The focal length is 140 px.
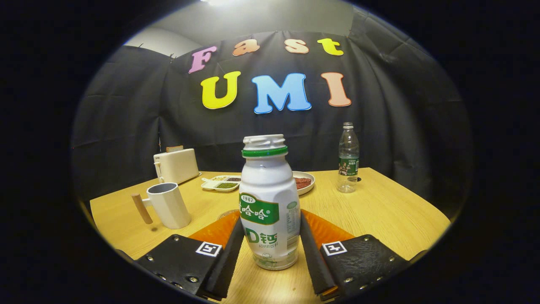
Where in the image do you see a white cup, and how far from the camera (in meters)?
(168, 205), 0.226 meters

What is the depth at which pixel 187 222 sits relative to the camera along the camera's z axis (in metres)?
0.26

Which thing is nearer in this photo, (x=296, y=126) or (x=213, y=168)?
(x=296, y=126)

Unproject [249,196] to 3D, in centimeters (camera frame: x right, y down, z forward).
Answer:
(-1.9, 3.4, 10.1)

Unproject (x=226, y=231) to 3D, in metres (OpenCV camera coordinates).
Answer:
(-0.040, 0.071, 0.096)

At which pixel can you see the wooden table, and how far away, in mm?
[379,211], 233 mm

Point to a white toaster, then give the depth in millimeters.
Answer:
(176, 165), 637 millimeters

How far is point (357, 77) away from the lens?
2.356ft

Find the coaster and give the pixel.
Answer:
(225,213)

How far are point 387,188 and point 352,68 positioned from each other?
991 mm

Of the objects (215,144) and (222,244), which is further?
(215,144)

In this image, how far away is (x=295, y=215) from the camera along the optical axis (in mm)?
110

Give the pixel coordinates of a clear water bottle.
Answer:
(348, 158)

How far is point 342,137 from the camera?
0.38 metres

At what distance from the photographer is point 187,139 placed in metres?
1.05

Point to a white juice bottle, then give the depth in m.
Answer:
(270, 198), 0.098 m

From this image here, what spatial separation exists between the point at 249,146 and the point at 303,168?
2.736 feet

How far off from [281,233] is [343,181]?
35.1 cm

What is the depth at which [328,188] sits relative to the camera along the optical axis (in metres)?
0.44

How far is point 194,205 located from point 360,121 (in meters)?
1.06

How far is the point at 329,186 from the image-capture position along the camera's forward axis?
448mm

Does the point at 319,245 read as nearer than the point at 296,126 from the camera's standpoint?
Yes

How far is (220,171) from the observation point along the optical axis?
103.0 centimetres
